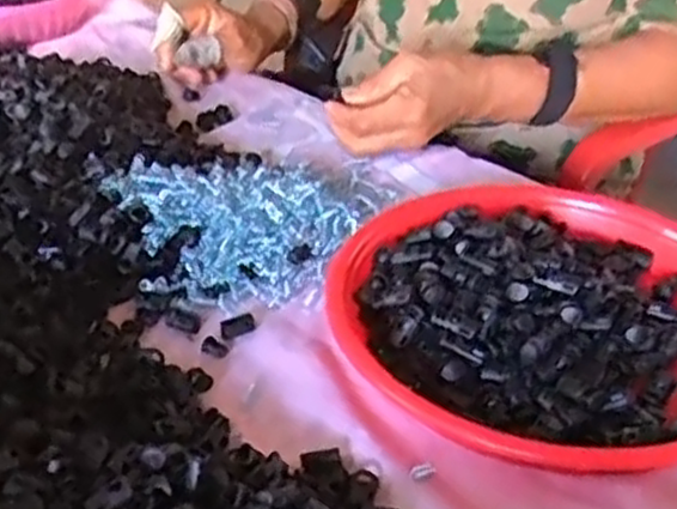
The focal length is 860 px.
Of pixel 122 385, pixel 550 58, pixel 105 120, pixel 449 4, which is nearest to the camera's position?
pixel 122 385

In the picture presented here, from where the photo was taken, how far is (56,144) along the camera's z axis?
1.956 ft

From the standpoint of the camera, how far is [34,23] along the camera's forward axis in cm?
86.3

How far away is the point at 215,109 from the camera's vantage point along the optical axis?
0.756 metres

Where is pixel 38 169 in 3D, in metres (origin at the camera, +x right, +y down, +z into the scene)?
(-0.190, -0.053, 0.548)

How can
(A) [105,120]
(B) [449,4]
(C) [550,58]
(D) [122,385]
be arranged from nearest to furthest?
(D) [122,385] → (A) [105,120] → (C) [550,58] → (B) [449,4]

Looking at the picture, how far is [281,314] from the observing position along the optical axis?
51.4 centimetres

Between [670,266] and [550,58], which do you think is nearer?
[670,266]

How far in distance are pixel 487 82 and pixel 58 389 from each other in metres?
0.434

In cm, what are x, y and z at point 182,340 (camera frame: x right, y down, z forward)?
(-9.0, 5.0, 49.2)

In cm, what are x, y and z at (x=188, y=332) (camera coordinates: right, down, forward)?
(-8.8, 4.6, 49.9)

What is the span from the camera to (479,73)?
0.697 meters

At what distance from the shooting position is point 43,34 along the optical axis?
87.4 cm

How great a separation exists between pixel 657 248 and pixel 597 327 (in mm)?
117

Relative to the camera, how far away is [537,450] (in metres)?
0.399

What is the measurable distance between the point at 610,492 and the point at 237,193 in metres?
0.307

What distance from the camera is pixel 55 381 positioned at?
0.419 m

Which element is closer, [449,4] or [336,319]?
[336,319]

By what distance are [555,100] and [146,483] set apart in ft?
1.620

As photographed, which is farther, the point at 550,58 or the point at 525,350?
the point at 550,58

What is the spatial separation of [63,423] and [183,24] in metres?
0.460

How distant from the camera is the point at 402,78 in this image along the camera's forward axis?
68.0 centimetres

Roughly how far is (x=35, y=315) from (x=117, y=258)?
0.079 m
